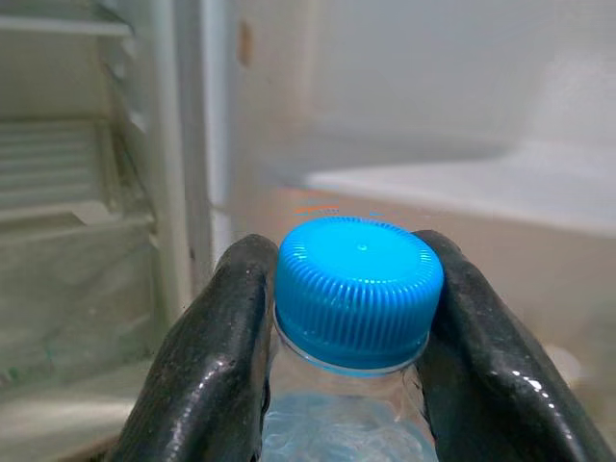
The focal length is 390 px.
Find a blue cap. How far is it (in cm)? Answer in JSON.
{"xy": [360, 281], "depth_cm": 6.3}
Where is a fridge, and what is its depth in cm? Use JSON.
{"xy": [171, 129], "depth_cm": 29.0}
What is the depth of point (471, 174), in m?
0.189
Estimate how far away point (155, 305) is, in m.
0.476
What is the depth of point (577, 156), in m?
0.212
